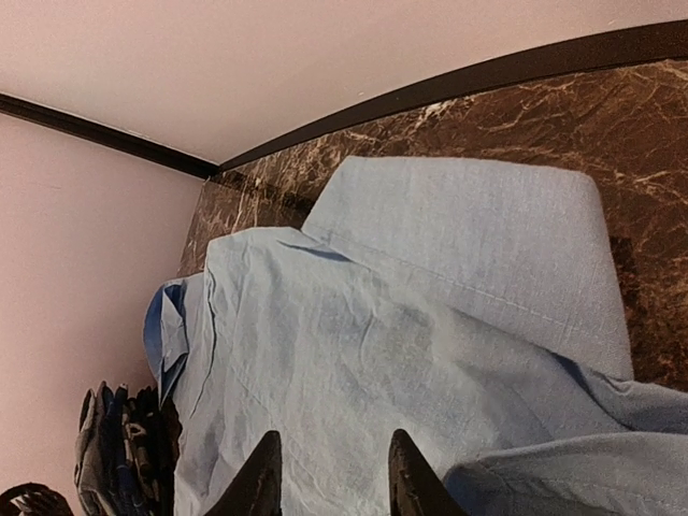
Note to self: check how much farther the surface at (x=438, y=46) is from the camera than the surface at (x=575, y=62).
[a] 61 mm [b] 40 mm
=> [a] 61 mm
Determine the additional camera distance of the surface at (x=146, y=440) over the surface at (x=462, y=119).
[a] 279 mm [b] 109 mm [c] 175 mm
=> [a] 279 mm
Is the distance from the camera to the surface at (x=259, y=206) greater than the distance to the surface at (x=409, y=229)?
[a] Yes [b] No
=> [a] Yes
How much is the distance from the surface at (x=409, y=229) to the surface at (x=462, y=119)?
[a] 17 mm [b] 63 mm [c] 122 mm [d] 33 mm
=> [b] 63 mm
Please tell me the depth of the surface at (x=119, y=158) as seen from the camera.
[a] 2788 mm [b] 585 mm [c] 1277 mm
=> [b] 585 mm
